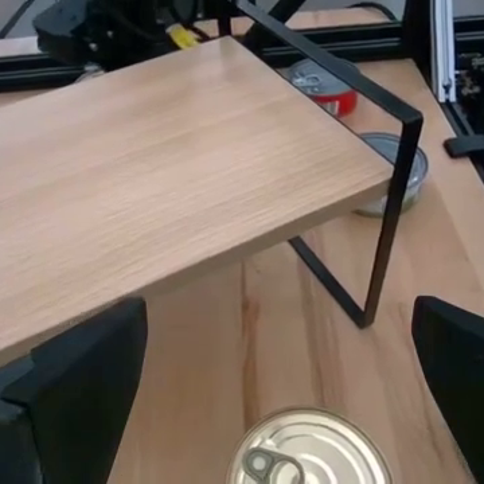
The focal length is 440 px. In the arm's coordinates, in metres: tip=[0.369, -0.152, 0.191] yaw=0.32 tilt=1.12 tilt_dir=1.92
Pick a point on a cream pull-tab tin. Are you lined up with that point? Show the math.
Cream pull-tab tin: at (312, 451)
Where the gripper would land if lowered vertically: (272, 410)
Offset right in the image ≈ 0.024 m
Offset up in the image ≈ 0.021 m (measured in the arm's xy plane; from this camera angle, the point appears below the landing spot)
Image right, in the arm's axes = (cos(yaw), sin(yaw)) = (cos(0.32), sin(0.32)) = (0.949, 0.315)
Image up, in the arm's axes = (-sin(yaw), cos(yaw)) = (-0.315, 0.949)
Move = offset right · image right + offset up · image up = 0.024 · (0.949, 0.315) + 0.021 · (-0.315, 0.949) = (0.016, 0.027) m
Goal = tip + move = (0.369, -0.152) + (0.016, 0.027) = (0.385, -0.125) m
Length of the move = √(0.016² + 0.027²) = 0.031 m
Lined up (within 0.02 m)? 0.031 ≥ 0.02, so no
